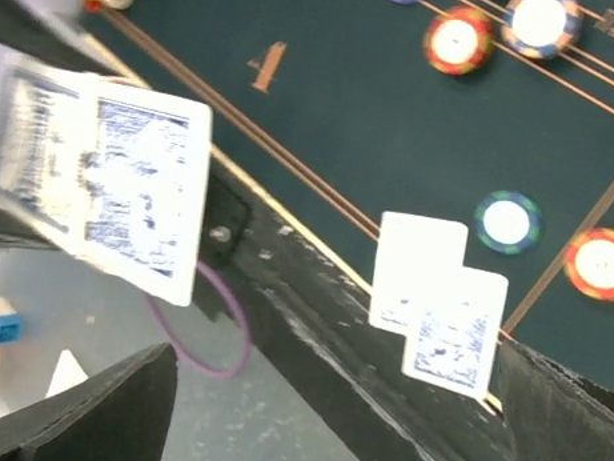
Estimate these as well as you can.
With y measured upward from the image's bottom edge, which of the foremost card at (421, 248) or the outermost card at (452, 335) comes first when sorting by y descending?
A. the foremost card
B. the outermost card
A
When laying out callouts, which side of the foremost card at (421, 248), left or right, is nearer the gripper?
A. left
B. right
A
